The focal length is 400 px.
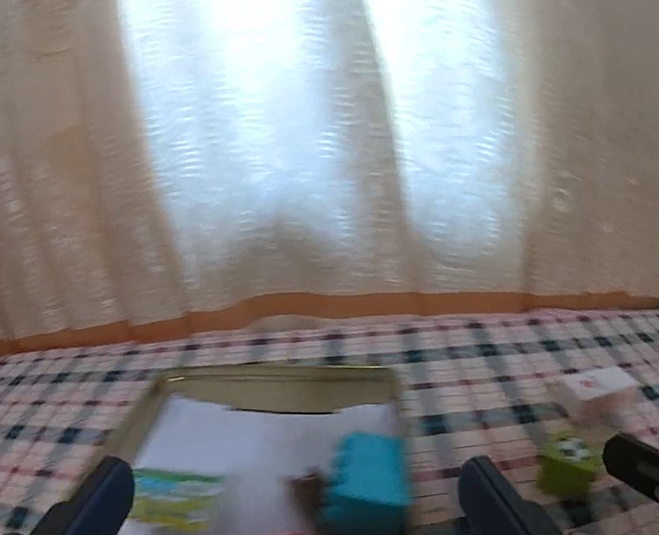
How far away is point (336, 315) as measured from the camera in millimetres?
485

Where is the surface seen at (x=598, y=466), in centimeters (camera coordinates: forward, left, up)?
(19.0, -18.4, -11.8)

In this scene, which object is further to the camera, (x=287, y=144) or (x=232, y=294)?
(x=232, y=294)

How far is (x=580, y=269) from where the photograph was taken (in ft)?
1.52

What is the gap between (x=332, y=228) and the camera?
0.45 meters

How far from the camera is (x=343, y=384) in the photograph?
0.30 m

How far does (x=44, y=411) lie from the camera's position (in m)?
0.32

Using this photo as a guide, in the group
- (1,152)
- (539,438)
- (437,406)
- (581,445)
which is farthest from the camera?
(1,152)

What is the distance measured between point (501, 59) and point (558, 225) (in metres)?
0.22

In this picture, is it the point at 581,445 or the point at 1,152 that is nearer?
the point at 581,445

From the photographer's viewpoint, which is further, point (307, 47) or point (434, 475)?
point (307, 47)

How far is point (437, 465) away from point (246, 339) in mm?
280

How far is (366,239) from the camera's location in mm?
444

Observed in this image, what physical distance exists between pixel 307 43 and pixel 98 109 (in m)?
0.23

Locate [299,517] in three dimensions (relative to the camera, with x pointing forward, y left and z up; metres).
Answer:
(0.206, 0.016, -0.152)

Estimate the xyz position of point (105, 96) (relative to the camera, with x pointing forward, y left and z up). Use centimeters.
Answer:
(35.5, 23.5, 20.3)

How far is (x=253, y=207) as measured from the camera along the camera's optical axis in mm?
458

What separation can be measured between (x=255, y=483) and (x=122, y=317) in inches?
13.13

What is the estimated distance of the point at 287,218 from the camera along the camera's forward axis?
461 mm

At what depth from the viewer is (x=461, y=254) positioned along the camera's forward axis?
0.46m

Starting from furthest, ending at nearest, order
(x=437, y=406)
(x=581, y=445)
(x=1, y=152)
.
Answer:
(x=1, y=152) → (x=437, y=406) → (x=581, y=445)

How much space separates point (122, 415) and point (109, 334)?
186 mm

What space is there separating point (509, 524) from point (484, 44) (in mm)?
443
